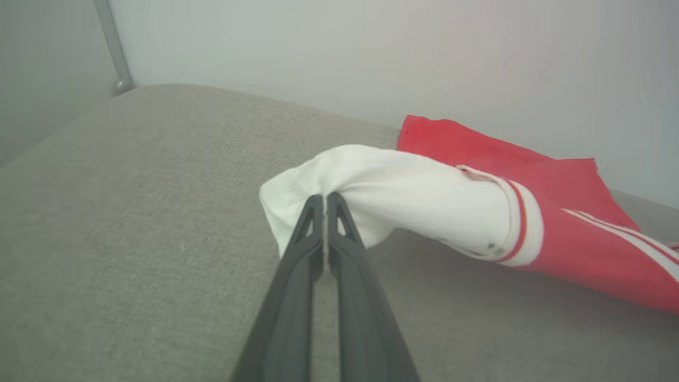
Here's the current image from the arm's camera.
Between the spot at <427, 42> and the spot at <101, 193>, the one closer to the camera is the spot at <101, 193>.
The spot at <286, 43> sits 488 mm from the camera.
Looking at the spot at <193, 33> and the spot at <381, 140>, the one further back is the spot at <193, 33>.
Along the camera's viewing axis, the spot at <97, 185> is 210 mm out.
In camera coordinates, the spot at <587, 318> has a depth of 203 mm.
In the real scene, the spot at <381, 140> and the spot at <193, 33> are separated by 436 mm, point to point.
